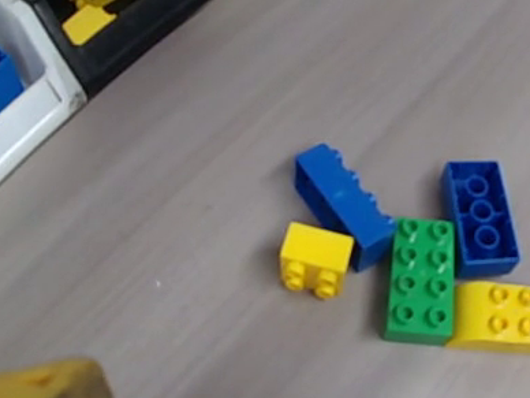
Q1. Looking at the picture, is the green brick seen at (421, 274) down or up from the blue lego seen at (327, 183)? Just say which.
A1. Down.

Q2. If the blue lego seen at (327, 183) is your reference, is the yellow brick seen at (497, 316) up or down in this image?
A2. Down.

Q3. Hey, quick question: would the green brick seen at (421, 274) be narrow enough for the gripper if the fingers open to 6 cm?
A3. Yep.

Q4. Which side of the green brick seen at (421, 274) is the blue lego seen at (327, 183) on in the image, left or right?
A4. Left.

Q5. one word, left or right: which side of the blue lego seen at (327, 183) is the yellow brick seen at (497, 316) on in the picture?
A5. Right.

